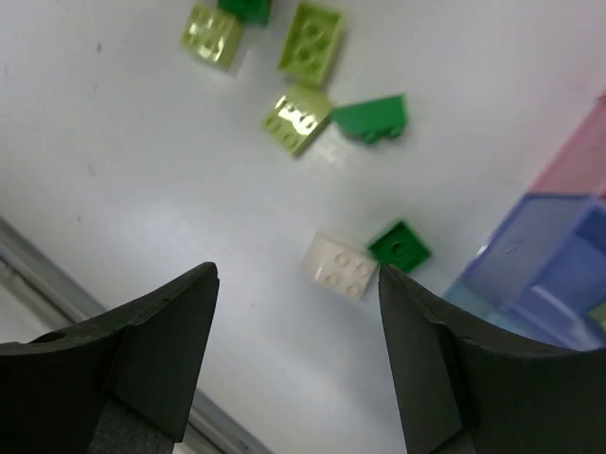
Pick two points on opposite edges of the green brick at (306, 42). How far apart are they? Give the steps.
Real span: about 3.4 cm
Opposite edges: (287, 36), (335, 52)
Apparent span = sqrt((335 - 287)^2 + (52 - 36)^2) = 51 px
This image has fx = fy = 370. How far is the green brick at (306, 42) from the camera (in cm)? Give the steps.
Distance = focal length * real span / apparent span = 370 * 3.4 / 51 = 24.7 cm
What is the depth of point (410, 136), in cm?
26.3
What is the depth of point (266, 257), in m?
0.285
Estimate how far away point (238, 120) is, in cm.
27.8
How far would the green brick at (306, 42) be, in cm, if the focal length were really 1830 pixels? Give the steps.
Distance = focal length * real span / apparent span = 1830 * 3.4 / 51 = 122.0 cm
